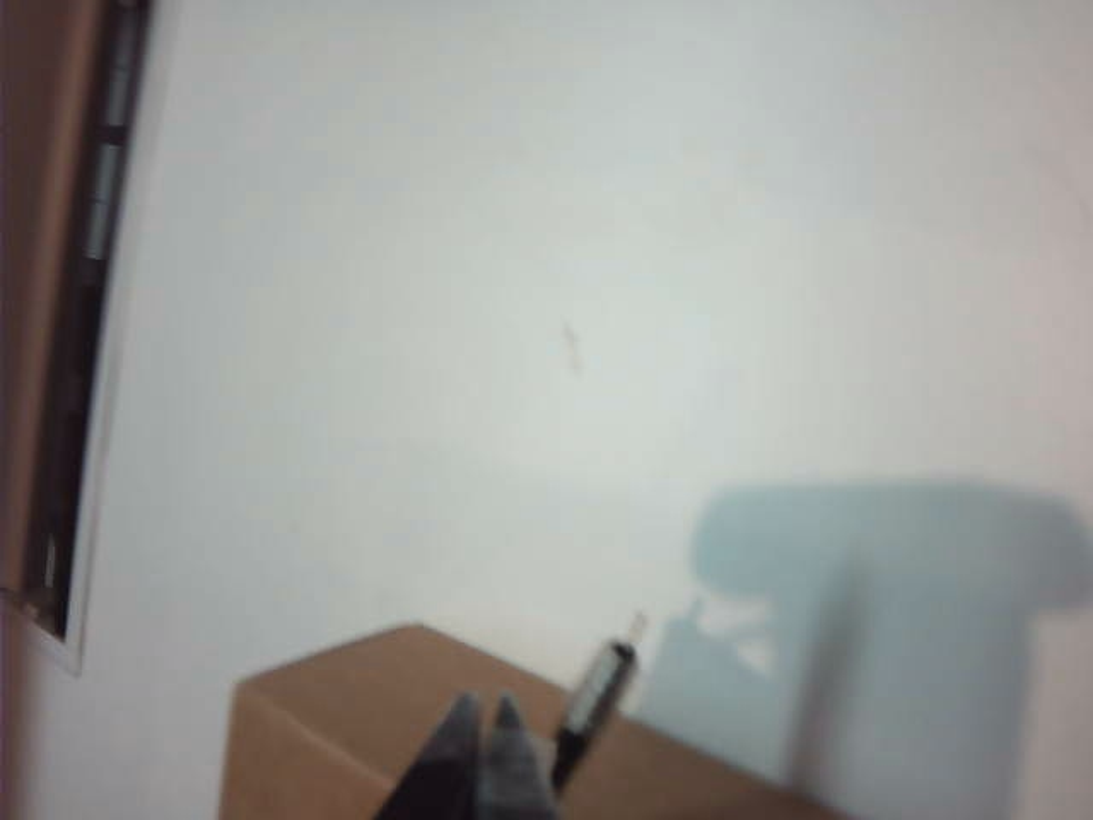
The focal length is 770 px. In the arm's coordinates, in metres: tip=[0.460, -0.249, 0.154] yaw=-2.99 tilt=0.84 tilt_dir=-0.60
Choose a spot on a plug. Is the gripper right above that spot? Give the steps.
Plug: pixel (598, 692)
Where the gripper would land: (825, 593)
Offset right in the image ≈ -0.019 m
Offset up in the image ≈ -0.012 m
Image right, in the arm's axes = (cos(yaw), sin(yaw)) = (cos(-2.99), sin(-2.99)) = (-0.989, -0.151)
Image up, in the arm's axes = (-sin(yaw), cos(yaw)) = (0.151, -0.989)
Move = offset right · image right + offset up · image up = -0.019 · (-0.989, -0.151) + (-0.012) · (0.151, -0.989) = (0.017, 0.015) m
New position = tip + move = (0.460, -0.249) + (0.017, 0.015) = (0.477, -0.234) m
Distance to move = √(0.017² + 0.015²) = 0.023 m
Lined up (within 0.02 m)? 0.023 ≥ 0.02, so no
